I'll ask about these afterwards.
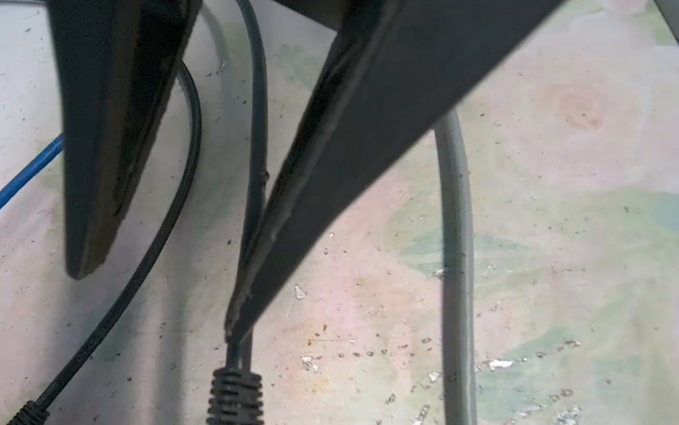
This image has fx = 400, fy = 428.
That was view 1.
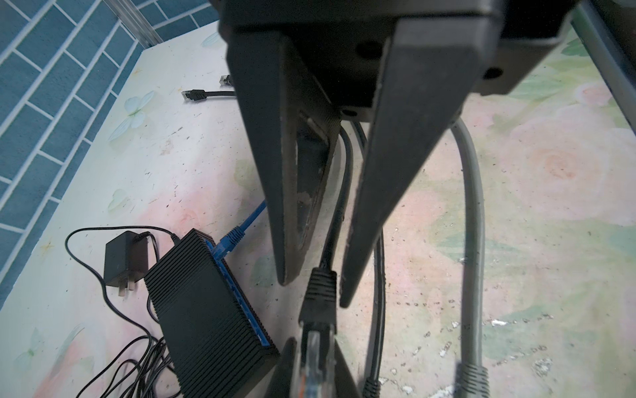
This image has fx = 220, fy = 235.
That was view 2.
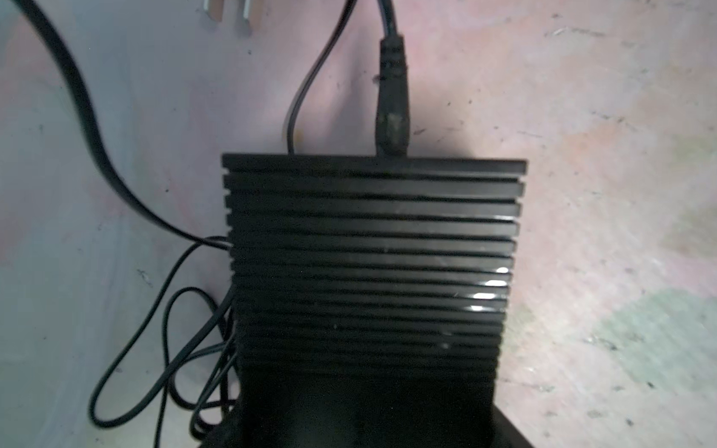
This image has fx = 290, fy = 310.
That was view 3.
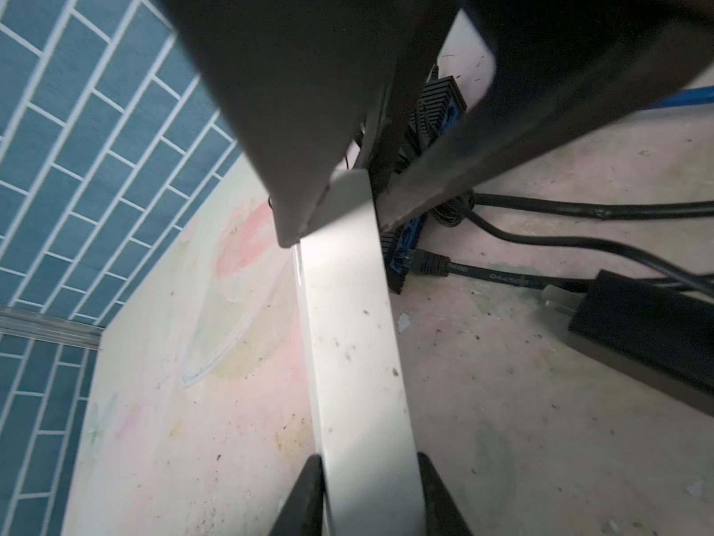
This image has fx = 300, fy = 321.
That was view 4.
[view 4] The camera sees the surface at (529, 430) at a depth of 130 millimetres.
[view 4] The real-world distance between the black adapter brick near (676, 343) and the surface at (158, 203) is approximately 640 millimetres.
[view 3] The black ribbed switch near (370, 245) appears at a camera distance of 64 millimetres.
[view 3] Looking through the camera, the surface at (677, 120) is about 78 millimetres away.
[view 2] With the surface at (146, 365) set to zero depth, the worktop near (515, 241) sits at -47 millimetres.
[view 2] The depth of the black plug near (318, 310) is 77 millimetres.
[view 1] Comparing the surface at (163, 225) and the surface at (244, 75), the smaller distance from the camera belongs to the surface at (163, 225).
